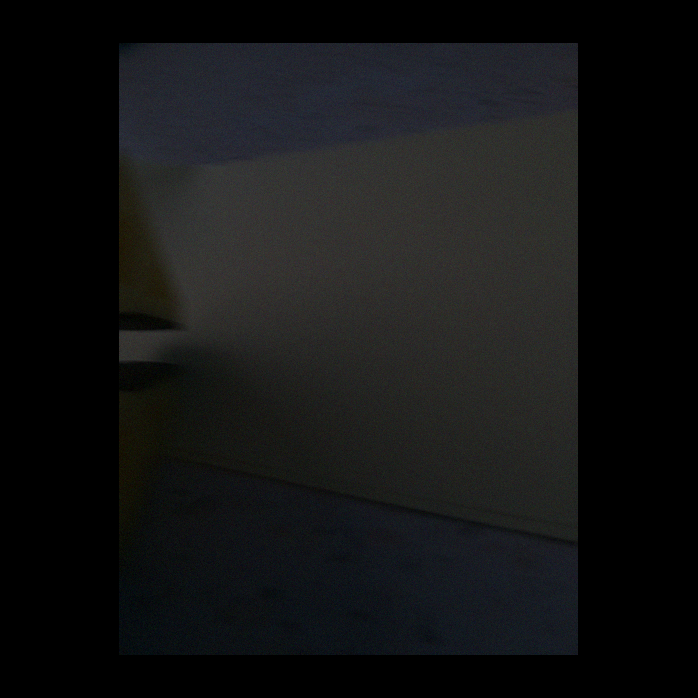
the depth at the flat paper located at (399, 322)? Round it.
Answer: 8 cm
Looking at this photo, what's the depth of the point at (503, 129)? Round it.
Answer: 11 cm
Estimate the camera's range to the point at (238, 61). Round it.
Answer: 23 cm
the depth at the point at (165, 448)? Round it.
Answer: 8 cm
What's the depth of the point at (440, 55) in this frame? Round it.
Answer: 16 cm
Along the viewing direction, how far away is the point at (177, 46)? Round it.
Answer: 31 cm
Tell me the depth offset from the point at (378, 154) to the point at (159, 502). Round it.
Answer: -5 cm
